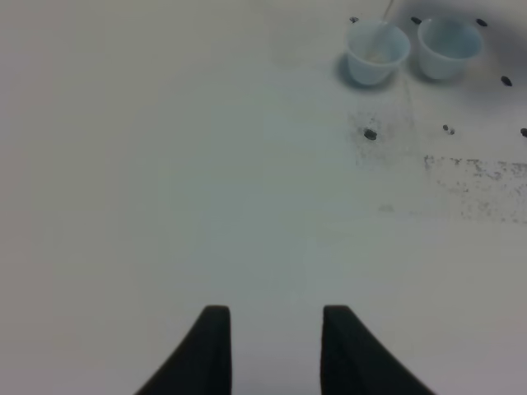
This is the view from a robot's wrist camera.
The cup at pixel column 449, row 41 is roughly 54 millimetres across.
